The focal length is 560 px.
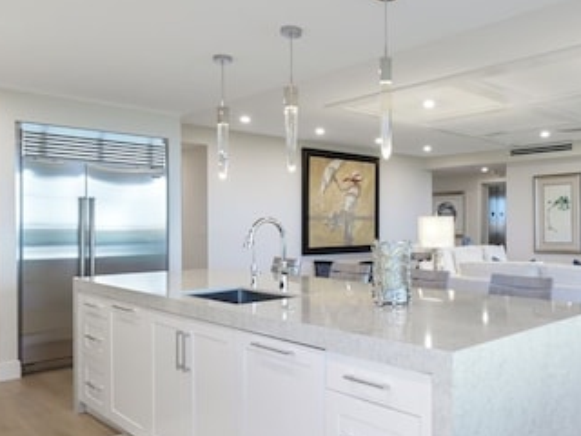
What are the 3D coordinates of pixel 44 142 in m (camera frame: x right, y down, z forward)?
(-2.08, -0.65, 5.40)

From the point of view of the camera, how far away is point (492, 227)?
12695mm

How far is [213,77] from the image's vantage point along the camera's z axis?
177 inches

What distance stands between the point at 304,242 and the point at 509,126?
3300 millimetres

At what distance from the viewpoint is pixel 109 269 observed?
18.8 feet

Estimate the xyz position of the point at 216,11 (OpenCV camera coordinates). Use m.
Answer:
(-0.37, -1.10, 3.16)

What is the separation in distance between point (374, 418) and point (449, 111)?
4999mm

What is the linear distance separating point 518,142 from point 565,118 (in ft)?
6.09

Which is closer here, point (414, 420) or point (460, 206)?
point (414, 420)

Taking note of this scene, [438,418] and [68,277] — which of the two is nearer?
[438,418]

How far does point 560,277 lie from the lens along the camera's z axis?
423cm

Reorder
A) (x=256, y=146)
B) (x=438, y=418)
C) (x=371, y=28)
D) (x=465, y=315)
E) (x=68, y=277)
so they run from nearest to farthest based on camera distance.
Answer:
(x=438, y=418)
(x=465, y=315)
(x=371, y=28)
(x=68, y=277)
(x=256, y=146)

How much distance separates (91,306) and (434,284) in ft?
7.38

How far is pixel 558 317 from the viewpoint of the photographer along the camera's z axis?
2017 mm

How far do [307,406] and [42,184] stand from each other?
13.5 feet

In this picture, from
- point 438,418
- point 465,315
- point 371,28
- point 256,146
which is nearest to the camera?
point 438,418

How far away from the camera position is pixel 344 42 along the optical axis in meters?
3.48

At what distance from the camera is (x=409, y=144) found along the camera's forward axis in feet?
27.2

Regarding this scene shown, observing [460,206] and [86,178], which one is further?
[460,206]

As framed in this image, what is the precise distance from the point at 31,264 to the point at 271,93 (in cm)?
257

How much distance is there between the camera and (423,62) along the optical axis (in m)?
4.17

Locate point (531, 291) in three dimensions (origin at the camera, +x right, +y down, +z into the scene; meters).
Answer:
(1.40, 0.43, 3.04)

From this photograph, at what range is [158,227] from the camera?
5.97 m
